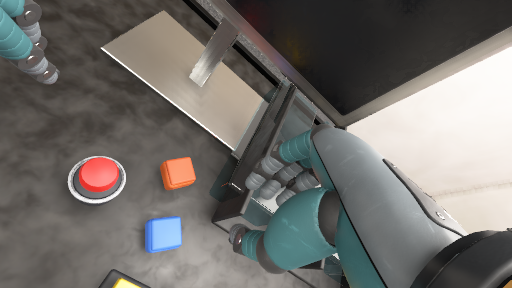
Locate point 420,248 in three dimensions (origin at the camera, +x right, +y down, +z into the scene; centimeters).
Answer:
(4.6, 2.9, 6.5)

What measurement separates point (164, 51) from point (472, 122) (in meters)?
2.317

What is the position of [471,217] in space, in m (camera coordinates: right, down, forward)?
(2.011, 0.686, 2.141)

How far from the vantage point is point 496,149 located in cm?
190.7

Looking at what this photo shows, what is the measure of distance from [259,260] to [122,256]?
0.360m

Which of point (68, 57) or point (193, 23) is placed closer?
point (68, 57)

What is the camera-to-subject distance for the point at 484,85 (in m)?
1.609

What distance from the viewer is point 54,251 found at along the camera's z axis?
0.334m

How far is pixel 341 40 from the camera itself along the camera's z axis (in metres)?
0.362

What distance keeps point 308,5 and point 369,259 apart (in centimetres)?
36.8

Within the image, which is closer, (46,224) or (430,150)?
(46,224)

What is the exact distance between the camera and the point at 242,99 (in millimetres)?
643

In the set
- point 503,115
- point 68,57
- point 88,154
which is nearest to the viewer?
point 88,154

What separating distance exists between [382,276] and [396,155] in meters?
2.652

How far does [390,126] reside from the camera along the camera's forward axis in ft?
6.924

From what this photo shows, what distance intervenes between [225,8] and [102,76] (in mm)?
283

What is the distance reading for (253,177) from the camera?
195mm

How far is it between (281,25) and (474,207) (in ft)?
9.256

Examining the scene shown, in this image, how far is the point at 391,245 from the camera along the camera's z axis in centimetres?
6.8

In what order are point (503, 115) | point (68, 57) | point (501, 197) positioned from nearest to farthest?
point (68, 57) < point (503, 115) < point (501, 197)

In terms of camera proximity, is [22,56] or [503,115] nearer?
[22,56]

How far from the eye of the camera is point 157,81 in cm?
51.3

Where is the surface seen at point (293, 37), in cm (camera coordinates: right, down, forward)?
(6.3, -17.9, 38.5)
